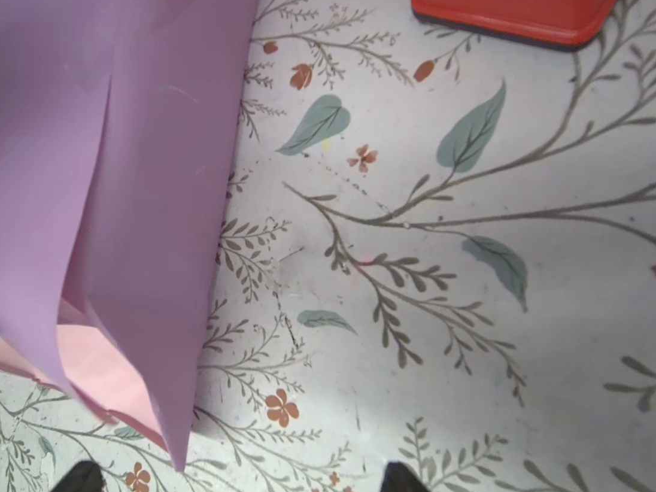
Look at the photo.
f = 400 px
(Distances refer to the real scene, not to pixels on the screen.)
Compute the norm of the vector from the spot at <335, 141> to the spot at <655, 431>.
about 13.5 centimeters
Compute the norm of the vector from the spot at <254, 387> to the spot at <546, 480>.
about 10.4 centimeters
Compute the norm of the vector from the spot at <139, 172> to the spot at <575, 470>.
about 16.6 centimeters
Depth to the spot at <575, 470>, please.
about 13.9 centimeters
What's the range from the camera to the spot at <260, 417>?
about 17.0 centimeters
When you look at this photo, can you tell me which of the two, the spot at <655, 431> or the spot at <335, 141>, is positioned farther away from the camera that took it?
the spot at <335, 141>
